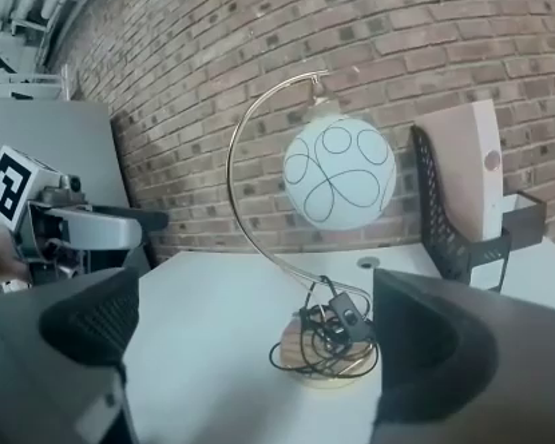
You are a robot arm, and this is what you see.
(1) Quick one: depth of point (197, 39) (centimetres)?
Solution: 46.2 centimetres
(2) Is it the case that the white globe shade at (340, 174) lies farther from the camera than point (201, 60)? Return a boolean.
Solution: False
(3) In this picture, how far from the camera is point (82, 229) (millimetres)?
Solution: 133 millimetres
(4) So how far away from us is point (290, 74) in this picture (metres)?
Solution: 0.446 metres
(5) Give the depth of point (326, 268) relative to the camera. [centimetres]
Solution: 54.2 centimetres
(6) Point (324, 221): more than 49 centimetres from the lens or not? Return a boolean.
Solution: False
